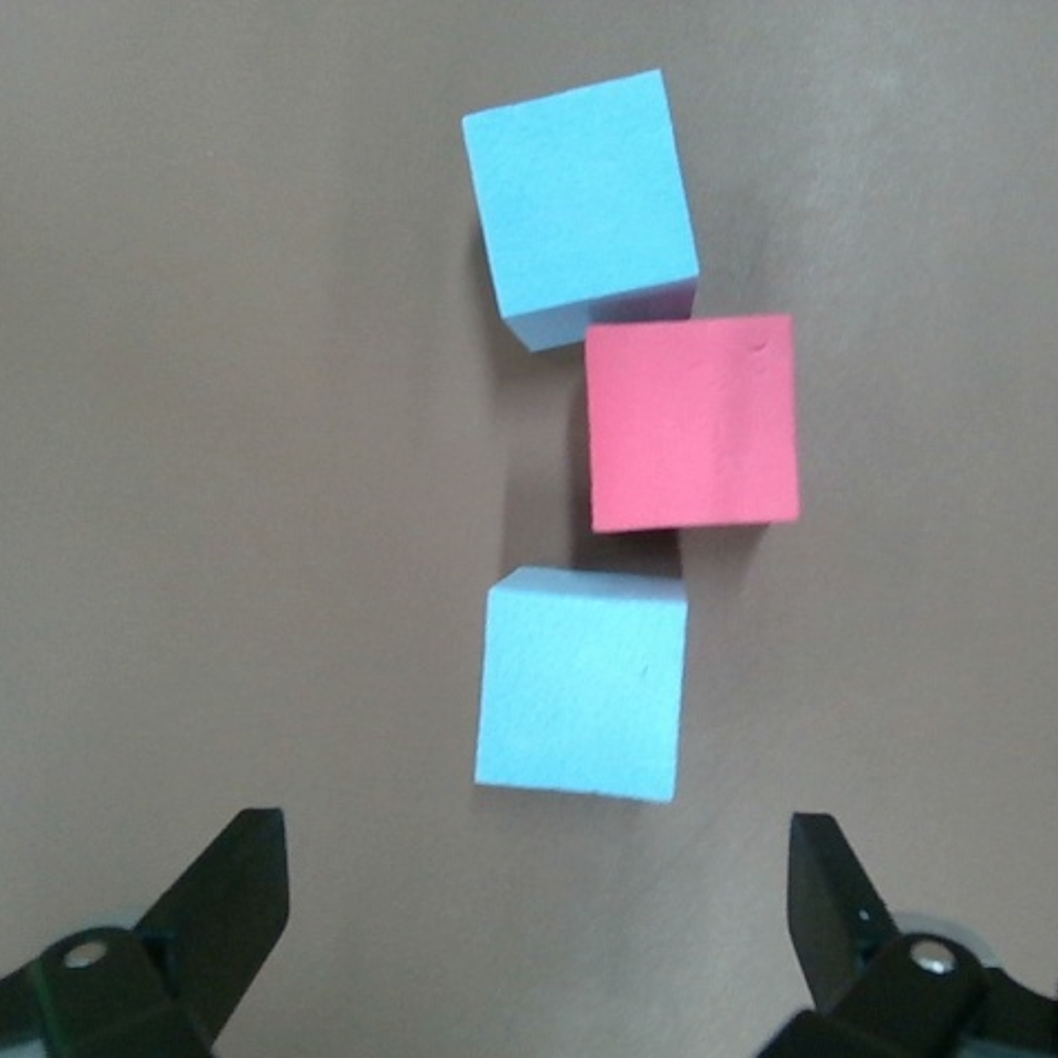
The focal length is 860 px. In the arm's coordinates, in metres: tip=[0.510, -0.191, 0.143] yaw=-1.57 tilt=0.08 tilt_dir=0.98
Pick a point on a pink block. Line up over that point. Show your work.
Pink block: pixel (688, 395)
Spot straight below the gripper: (576, 734)
Offset right in the image ≈ 0.034 m
Offset up in the image ≈ 0.099 m
Image right, in the arm's axes = (cos(yaw), sin(yaw)) = (cos(-1.57), sin(-1.57)) = (0.001, -1.000)
Image up, in the arm's axes = (-sin(yaw), cos(yaw)) = (1.000, 0.001)
Move = offset right × image right + offset up × image up = 0.034 × (0.001, -1.000) + 0.099 × (1.000, 0.001) = (0.099, -0.034) m
Target = tip + move = (0.510, -0.191) + (0.099, -0.034) = (0.609, -0.225) m
Distance to move = √(0.099² + (-0.034)²) = 0.105 m
Lined up before the move (within 0.02 m)? 0.105 ≥ 0.02, so no
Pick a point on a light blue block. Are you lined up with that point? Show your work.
Light blue block: pixel (580, 682)
Spot straight below the gripper: (576, 734)
Offset right in the image ≈ 0.001 m
Offset up in the image ≈ 0.015 m
Image right, in the arm's axes = (cos(yaw), sin(yaw)) = (cos(-1.57), sin(-1.57)) = (0.001, -1.000)
Image up, in the arm's axes = (-sin(yaw), cos(yaw)) = (1.000, 0.001)
Move = offset right × image right + offset up × image up = 0.001 × (0.001, -1.000) + 0.015 × (1.000, 0.001) = (0.015, -0.001) m
Target = tip + move = (0.510, -0.191) + (0.015, -0.001) = (0.525, -0.192) m
Distance to move = √(0.015² + (-0.001)²) = 0.015 m
Lined up (within 0.02 m)? 0.015 < 0.02, so yes
